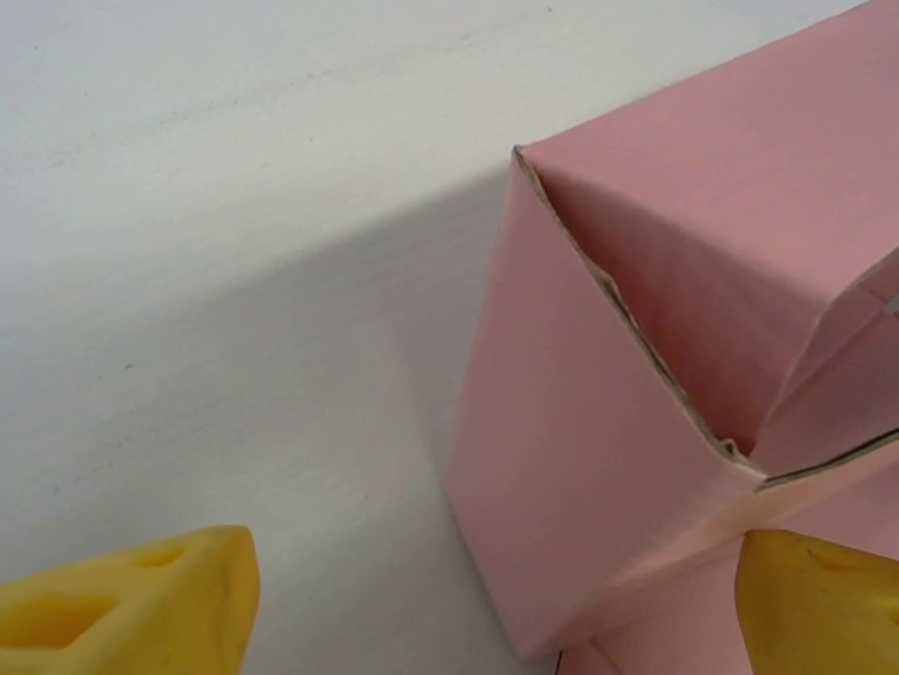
(1) Please tell me how far I should go up or down in the gripper's frame to center on the paper box near (695,368). Give it in meters. No need to be exact. Use signs: + is up.
Solution: 0.03
(2) How far does the camera sit from the paper box near (695,368)? Give it in meters. No need to be exact.
Solution: 0.08
(3) Find the left/right offset of the paper box near (695,368) relative to the tips of the gripper. Give it in meters. No need to be exact. Use signs: + is right.
Solution: 0.02
